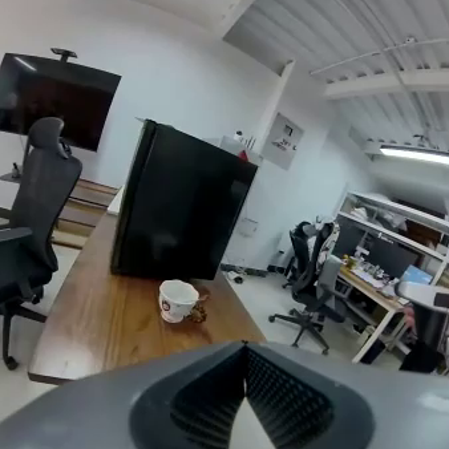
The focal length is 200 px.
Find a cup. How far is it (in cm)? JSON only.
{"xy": [173, 306], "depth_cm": 46.8}
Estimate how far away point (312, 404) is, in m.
0.061
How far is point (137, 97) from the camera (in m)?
1.610
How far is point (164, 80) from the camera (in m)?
1.632
